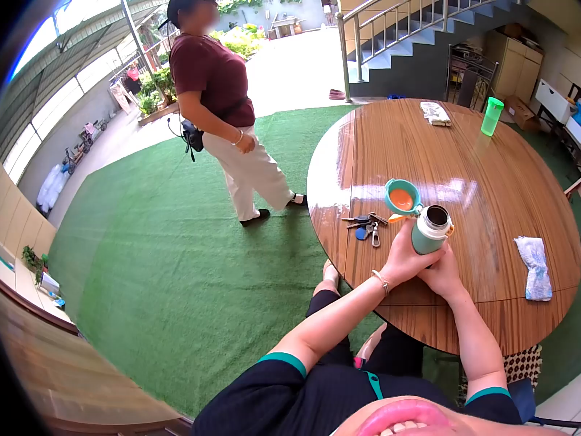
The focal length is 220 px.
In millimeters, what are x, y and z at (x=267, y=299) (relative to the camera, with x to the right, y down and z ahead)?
(-139, 453, 1194)

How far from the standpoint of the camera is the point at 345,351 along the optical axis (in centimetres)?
56.8

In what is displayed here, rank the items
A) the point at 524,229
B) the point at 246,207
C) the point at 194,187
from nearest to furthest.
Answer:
the point at 524,229 → the point at 246,207 → the point at 194,187

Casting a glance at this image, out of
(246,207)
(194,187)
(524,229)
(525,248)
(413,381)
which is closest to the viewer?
(413,381)

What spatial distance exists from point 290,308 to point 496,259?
1035 millimetres

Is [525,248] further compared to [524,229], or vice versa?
[524,229]

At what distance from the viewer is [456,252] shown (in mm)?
419

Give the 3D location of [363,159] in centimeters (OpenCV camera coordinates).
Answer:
(21.9, -18.1, 63.6)

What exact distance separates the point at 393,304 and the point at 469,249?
0.244 metres

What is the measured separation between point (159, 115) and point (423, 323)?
15.469 feet

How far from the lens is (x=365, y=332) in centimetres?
99.9

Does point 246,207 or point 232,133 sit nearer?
point 232,133

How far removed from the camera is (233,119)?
0.822 meters

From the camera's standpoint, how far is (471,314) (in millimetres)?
285

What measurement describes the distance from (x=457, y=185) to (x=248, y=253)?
1.202 m

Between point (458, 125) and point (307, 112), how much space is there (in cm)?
167.0

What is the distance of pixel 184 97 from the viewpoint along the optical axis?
0.608 metres

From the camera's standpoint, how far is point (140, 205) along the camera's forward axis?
6.542ft

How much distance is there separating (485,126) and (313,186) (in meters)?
0.755

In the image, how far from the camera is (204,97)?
2.213 ft

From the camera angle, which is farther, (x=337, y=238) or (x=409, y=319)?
(x=337, y=238)

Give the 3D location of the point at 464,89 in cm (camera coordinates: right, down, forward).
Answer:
(116.7, -92.7, 99.5)

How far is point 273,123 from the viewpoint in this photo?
210.8 centimetres
